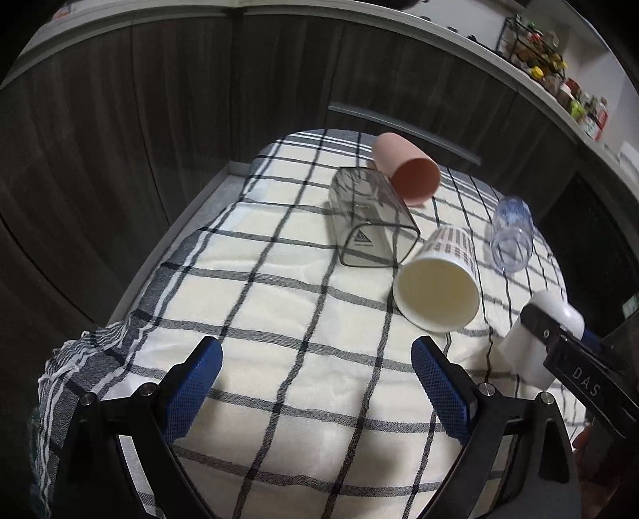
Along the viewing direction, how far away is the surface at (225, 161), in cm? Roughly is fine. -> 93 cm
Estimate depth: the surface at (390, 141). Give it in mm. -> 293 mm
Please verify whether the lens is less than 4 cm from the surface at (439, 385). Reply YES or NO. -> NO
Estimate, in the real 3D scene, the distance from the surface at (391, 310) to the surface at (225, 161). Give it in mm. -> 1001 mm
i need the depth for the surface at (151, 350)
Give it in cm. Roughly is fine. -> 15 cm
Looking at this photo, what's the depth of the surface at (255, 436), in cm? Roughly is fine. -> 13 cm
